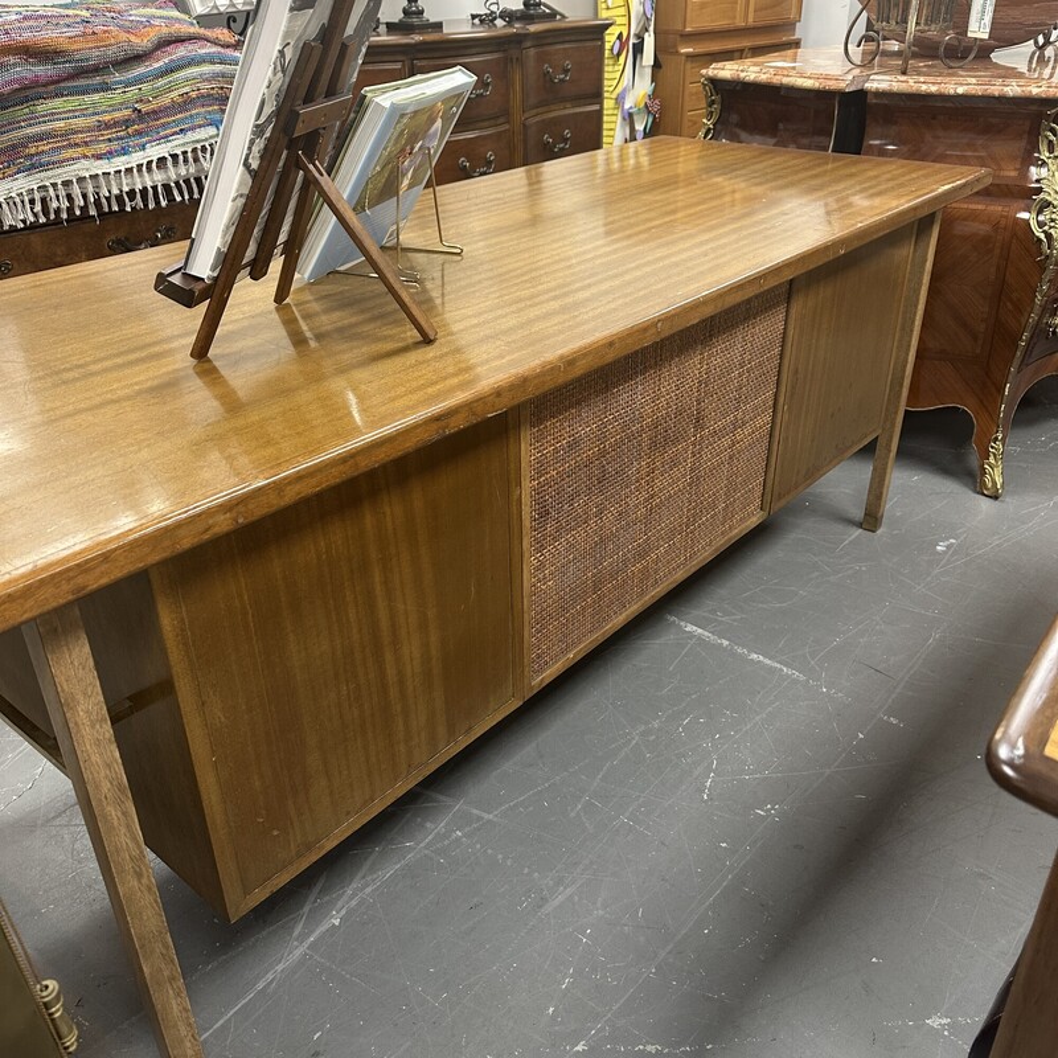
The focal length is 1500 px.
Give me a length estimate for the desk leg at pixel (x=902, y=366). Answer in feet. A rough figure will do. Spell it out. Two feet
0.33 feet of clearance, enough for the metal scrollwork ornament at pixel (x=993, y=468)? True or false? True
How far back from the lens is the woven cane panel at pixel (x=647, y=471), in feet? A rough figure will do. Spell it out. Eight feet
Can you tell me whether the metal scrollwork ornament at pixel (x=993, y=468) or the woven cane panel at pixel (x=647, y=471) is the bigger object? The woven cane panel
